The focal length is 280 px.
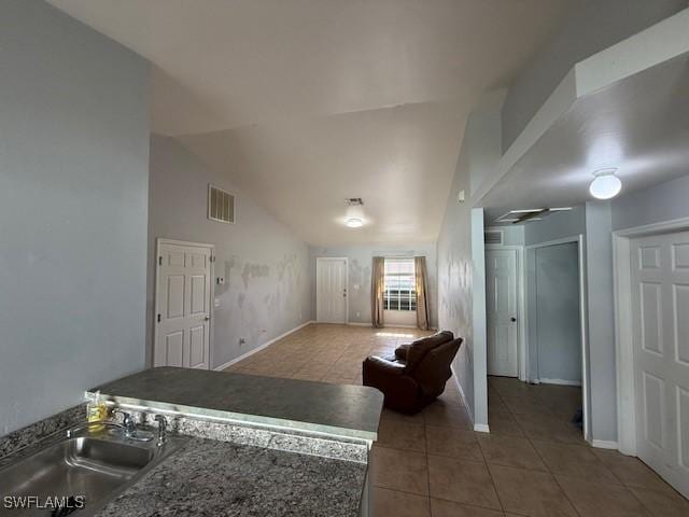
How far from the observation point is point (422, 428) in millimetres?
2705

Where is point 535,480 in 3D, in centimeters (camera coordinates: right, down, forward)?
(138, 160, 198)

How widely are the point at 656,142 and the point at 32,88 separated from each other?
2670 mm

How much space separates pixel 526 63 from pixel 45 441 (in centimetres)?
332

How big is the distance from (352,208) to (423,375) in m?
3.21

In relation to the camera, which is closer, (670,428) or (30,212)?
(30,212)

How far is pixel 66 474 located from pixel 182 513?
68 centimetres

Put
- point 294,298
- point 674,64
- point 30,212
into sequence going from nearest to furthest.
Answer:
point 674,64, point 30,212, point 294,298

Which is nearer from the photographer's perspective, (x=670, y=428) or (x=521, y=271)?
(x=670, y=428)

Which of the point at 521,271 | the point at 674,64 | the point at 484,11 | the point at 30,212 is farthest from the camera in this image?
the point at 521,271

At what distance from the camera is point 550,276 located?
3.69 metres

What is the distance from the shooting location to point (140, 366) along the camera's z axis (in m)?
1.51

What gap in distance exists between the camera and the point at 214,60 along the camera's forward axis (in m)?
1.62

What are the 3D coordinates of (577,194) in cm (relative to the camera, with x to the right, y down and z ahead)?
(181, -50, 214)

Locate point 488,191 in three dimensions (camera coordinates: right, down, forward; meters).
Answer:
(1.10, -0.52, 2.11)

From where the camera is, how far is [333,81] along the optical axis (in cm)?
184

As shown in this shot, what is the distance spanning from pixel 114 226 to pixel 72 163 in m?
0.31

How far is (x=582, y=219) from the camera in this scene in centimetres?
249

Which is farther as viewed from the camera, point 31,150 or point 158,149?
point 158,149

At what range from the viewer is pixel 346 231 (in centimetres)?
648

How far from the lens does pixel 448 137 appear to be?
321cm

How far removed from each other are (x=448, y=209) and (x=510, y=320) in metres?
1.95

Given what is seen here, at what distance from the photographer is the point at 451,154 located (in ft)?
11.7
